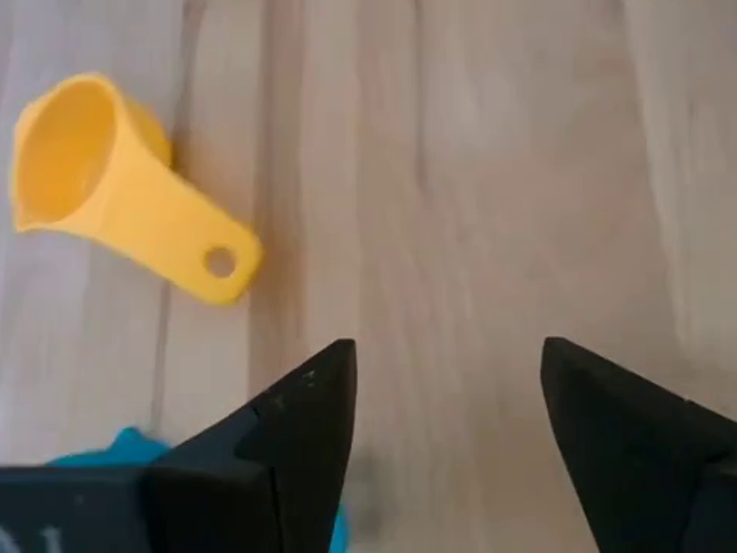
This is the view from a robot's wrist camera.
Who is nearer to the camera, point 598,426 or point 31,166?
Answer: point 598,426
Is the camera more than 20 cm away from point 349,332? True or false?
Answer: false
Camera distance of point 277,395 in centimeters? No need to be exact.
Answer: 8 cm
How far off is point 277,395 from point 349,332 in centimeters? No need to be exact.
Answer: 10 cm
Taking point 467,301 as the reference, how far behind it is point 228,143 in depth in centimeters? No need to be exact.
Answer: 6 cm
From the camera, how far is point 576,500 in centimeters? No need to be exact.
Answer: 13 cm
